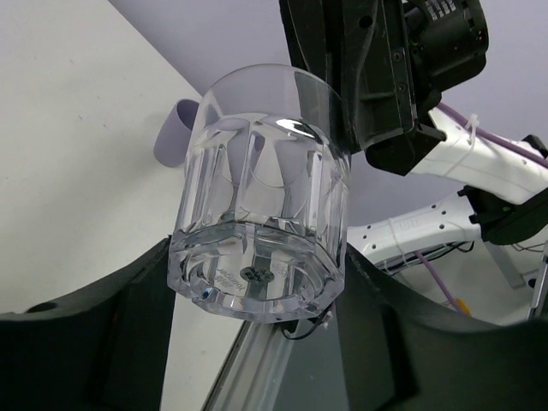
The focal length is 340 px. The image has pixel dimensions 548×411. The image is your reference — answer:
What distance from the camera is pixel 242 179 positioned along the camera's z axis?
0.373ft

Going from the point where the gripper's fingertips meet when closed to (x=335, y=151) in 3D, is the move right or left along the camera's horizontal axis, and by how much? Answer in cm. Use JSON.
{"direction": "right", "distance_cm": 3.1}

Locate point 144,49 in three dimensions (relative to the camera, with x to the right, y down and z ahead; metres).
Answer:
(-0.271, -0.335, 0.702)

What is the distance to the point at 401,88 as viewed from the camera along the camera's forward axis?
19.6 cm

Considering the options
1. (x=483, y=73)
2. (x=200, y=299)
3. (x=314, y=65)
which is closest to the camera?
(x=200, y=299)

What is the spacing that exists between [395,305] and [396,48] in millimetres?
169

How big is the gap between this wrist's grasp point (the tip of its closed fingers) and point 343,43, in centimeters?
11.3

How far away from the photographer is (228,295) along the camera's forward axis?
0.409 ft

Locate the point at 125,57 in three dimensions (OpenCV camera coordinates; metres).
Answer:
(-0.289, -0.294, 0.651)

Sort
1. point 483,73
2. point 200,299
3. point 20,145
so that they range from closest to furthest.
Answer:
point 200,299 < point 20,145 < point 483,73

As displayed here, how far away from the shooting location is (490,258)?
83.4 centimetres

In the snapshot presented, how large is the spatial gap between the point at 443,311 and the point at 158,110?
2.150ft

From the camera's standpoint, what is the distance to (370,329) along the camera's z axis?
0.292 ft

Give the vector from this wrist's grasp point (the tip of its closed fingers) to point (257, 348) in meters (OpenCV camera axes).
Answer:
(-0.019, 0.204, 0.378)

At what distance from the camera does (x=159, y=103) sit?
652 millimetres

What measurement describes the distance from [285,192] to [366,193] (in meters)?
0.746

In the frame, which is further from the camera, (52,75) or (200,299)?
(52,75)

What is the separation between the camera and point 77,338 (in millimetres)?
64

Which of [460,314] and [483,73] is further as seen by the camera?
[483,73]

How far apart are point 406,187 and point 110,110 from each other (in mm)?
636

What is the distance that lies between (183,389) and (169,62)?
0.686 metres

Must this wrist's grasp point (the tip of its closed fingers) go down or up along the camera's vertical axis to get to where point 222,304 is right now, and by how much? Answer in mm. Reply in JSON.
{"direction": "down", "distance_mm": 19}

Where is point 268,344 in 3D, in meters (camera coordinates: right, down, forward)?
(-0.007, 0.223, 0.544)

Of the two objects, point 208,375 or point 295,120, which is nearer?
point 295,120

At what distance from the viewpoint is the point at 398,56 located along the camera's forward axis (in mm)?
196

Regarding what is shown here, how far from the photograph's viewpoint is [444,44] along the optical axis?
250mm

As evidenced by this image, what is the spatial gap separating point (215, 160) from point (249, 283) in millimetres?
46
